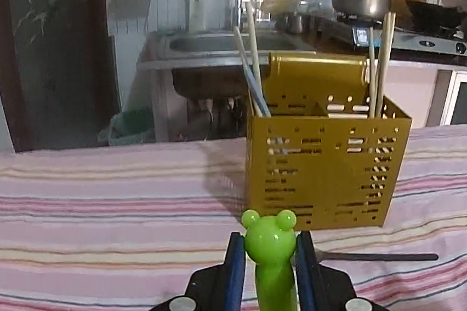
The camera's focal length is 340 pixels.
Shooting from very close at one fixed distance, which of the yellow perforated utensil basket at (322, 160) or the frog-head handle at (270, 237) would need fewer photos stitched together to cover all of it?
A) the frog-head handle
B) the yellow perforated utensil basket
A
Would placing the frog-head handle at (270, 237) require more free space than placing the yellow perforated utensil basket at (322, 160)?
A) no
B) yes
A
